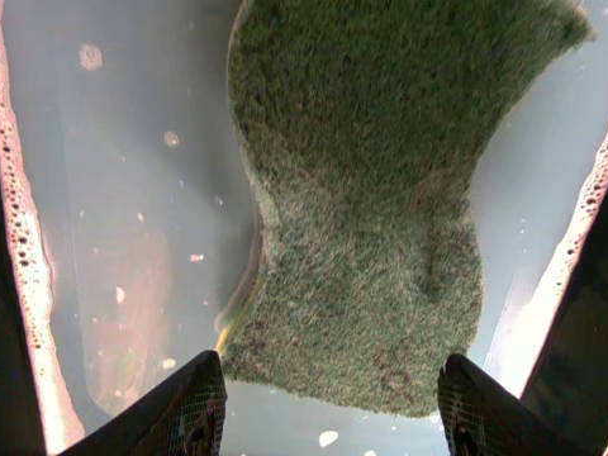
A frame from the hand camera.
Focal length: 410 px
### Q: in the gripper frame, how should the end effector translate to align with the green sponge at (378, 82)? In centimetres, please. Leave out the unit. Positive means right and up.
[+1.2, +6.0]

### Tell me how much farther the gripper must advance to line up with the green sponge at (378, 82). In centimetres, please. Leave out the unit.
3.3

